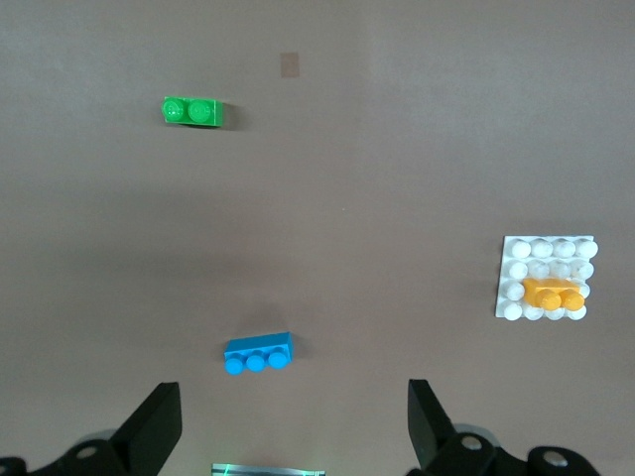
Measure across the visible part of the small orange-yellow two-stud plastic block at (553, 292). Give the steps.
Actual size ≈ 4.5 cm
Edge pixels: (553, 310), (554, 279)
Apparent size = √((554 − 553)² + (310 − 279)²) = 31 px
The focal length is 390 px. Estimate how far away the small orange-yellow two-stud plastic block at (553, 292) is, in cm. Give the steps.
Distance = focal length × actual size ÷ apparent size = 390 × 4.5 ÷ 31 = 56.6 cm
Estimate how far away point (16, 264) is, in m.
0.562
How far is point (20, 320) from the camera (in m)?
0.589
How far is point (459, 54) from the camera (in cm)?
48.2
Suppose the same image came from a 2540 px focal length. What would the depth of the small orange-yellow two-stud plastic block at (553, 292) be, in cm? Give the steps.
Distance = focal length × actual size ÷ apparent size = 2540 × 4.5 ÷ 31 = 368.7 cm
